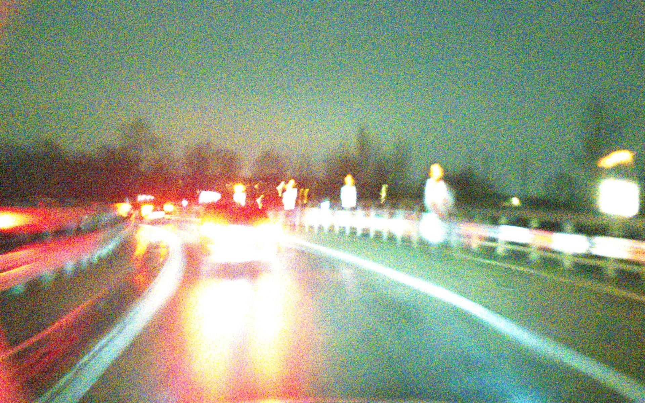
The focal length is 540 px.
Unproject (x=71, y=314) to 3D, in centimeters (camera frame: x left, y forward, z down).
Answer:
(349, 739, 152)

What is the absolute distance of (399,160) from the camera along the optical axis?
18038mm

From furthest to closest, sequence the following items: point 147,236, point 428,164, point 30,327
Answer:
1. point 147,236
2. point 428,164
3. point 30,327

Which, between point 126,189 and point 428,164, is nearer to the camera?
point 428,164

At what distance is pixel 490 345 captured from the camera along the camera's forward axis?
6.32 m

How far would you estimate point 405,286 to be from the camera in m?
10.4

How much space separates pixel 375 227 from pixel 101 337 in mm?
15971

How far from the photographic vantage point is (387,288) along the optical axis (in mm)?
10078

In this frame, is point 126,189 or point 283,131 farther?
point 126,189

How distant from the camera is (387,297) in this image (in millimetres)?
9111

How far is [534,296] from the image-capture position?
9.24 metres

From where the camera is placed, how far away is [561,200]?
34.1 ft

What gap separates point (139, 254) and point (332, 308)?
9.77 m

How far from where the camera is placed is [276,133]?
107ft

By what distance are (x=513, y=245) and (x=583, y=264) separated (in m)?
2.17

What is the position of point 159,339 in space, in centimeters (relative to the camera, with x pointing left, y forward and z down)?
(201, 646, 161)

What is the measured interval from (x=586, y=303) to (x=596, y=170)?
272cm

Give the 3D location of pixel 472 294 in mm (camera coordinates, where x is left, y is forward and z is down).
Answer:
(-2506, 9394, 1582)

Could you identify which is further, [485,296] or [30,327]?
[485,296]

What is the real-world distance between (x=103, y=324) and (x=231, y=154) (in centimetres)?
3262

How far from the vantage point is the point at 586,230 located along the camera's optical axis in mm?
10280

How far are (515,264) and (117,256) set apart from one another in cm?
1046

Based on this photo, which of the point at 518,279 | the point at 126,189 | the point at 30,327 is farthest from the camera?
the point at 126,189
